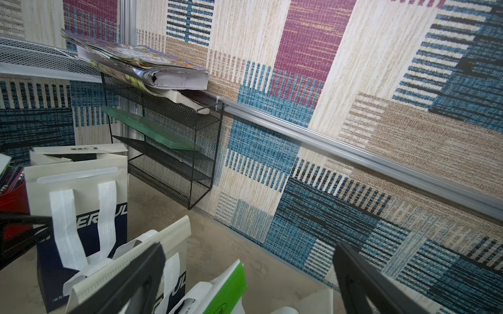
length estimate for the white strip located at (72, 254) = 12.8 centimeters
sensor-to-white strip located at (72, 254) distance = 28.3 centimeters
distance from the white strip located at (72, 254) to the bag located at (76, 179) = 11.5 centimeters
